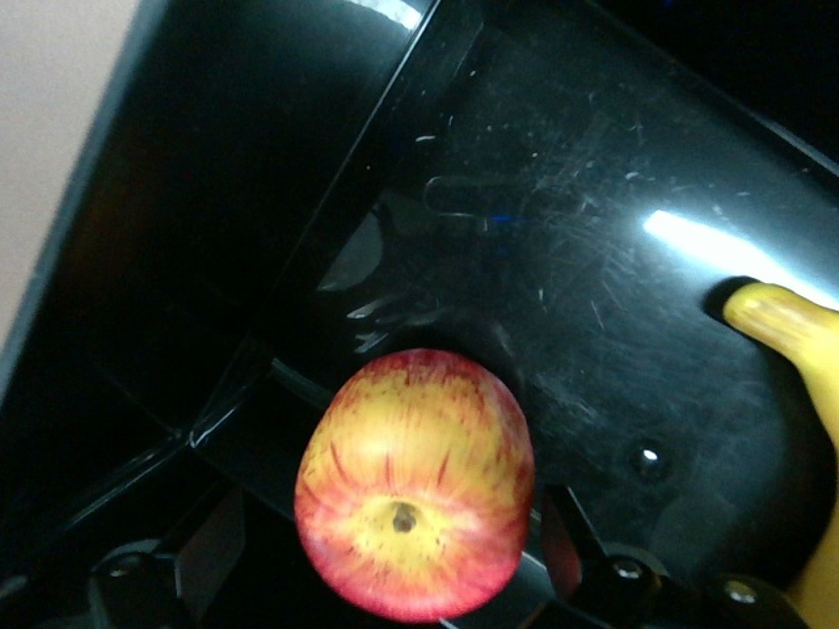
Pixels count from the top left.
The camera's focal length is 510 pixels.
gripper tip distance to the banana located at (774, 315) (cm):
13
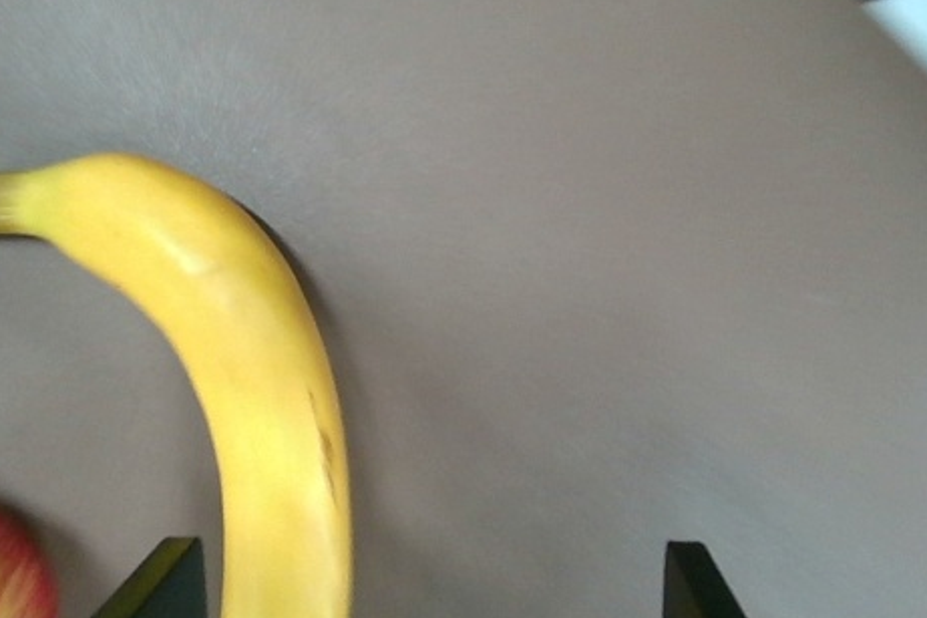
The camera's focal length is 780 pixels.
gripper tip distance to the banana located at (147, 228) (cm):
12
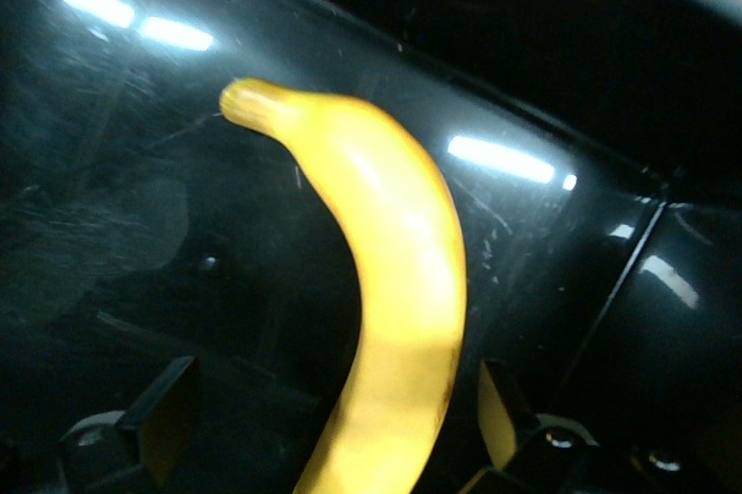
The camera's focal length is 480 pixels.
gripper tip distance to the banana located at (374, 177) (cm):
8
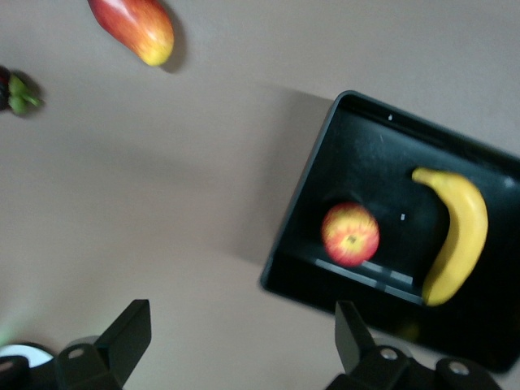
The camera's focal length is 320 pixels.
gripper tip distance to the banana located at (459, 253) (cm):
34
